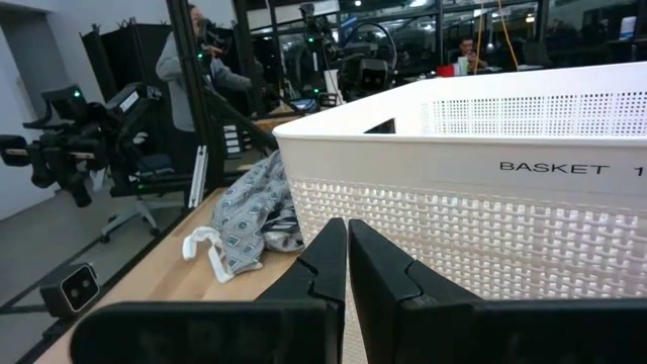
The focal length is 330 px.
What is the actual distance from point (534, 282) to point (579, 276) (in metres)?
0.020

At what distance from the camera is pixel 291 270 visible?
7.0cm

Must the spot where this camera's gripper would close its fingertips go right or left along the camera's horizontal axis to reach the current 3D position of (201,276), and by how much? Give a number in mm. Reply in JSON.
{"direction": "left", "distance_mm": 174}

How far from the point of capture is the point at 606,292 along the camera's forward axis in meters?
0.154

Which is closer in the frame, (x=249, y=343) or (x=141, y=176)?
(x=249, y=343)

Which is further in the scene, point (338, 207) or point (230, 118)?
point (230, 118)

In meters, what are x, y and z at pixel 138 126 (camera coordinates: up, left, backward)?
(0.146, 0.471, -0.829)

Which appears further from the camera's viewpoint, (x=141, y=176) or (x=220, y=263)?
(x=141, y=176)

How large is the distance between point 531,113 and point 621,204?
25.2 centimetres

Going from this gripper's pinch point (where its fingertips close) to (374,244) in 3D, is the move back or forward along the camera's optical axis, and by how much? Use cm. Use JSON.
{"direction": "back", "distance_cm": 2.4}

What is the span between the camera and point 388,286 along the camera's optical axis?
0.066m

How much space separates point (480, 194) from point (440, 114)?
0.265 m

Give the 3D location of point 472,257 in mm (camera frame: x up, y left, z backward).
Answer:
(-41, -82, -180)

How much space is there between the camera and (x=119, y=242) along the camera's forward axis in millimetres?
2155

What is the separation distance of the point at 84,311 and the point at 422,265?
1.537ft

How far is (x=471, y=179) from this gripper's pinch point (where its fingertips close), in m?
0.086

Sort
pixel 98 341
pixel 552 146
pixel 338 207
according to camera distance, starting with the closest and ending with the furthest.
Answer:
pixel 98 341 → pixel 552 146 → pixel 338 207

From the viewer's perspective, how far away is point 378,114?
0.304 meters

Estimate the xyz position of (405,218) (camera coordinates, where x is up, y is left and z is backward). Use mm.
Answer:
(-20, -47, -189)

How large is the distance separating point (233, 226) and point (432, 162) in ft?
1.207

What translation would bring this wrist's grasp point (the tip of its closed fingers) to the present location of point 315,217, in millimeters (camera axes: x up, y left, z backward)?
(-4, 17, -109)

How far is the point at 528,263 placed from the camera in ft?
0.550

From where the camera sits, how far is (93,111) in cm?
70.7

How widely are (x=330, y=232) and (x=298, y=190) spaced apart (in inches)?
4.94

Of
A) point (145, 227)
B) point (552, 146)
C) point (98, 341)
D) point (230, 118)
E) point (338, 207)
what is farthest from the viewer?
point (145, 227)

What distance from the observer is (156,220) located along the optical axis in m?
2.351

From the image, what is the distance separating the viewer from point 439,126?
0.409 m
